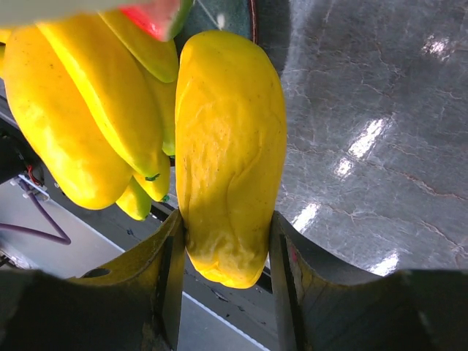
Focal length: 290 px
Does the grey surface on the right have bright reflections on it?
Yes, several bright reflections are visible on the grey surface.
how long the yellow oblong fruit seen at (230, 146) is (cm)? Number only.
11.2
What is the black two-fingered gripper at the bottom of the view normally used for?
It is normally used for grasping, lifting and moving objects.
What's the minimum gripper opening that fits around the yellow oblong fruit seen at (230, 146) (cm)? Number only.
4.5
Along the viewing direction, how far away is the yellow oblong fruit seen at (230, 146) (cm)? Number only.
10.5
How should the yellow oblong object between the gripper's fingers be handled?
It should be held with a gentle but secure grip, as its smooth surface may be slippery.
